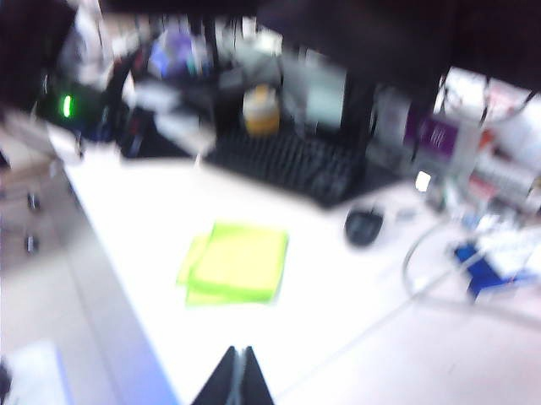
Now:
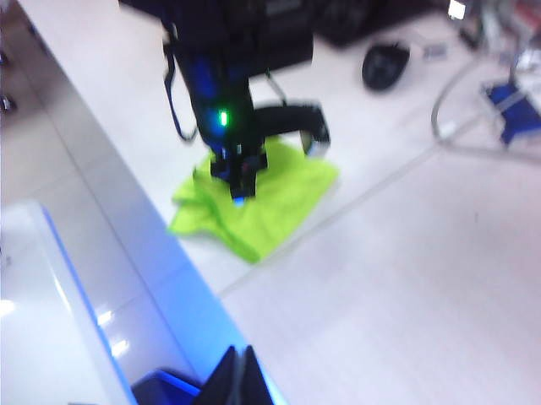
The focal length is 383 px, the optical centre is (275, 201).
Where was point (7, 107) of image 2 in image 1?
[30, 249]
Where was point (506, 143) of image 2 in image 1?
[474, 298]
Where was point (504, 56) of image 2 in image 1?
[464, 221]
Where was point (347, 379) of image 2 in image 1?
out of view
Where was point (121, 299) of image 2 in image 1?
out of view
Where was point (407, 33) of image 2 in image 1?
[382, 199]
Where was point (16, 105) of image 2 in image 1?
[38, 246]
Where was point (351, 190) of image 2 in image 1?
[335, 339]
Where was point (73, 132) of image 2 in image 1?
[87, 273]
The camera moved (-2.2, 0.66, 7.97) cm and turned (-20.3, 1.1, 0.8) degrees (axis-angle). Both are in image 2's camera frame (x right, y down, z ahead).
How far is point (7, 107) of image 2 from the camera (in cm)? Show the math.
In image 1: (30, 249)
Lens distortion: small
Corrected for the turn = (30, 249) rotated by (20.3, -1.1, -0.8) degrees = (15, 115)
Parallax in x = 15 - 7 = 8 px, too small to triangulate
Depth by eye: about 173.3 cm
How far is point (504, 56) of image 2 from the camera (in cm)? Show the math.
In image 1: (464, 221)
Lens distortion: small
Corrected for the turn = (464, 221) rotated by (20.3, -1.1, -0.8) degrees = (463, 79)
Parallax in x = 463 - 504 = -41 px
Pixels from centre = 463 - 275 = 188 px
Depth = (focal length * move right - pixels from centre * move ahead) / parallax = (383 * (-2.2) - 188 * 7.97) / (-41) = (-842.6 - 1498.36) / (-41) = -2340.96 / (-41) = 57.1 cm
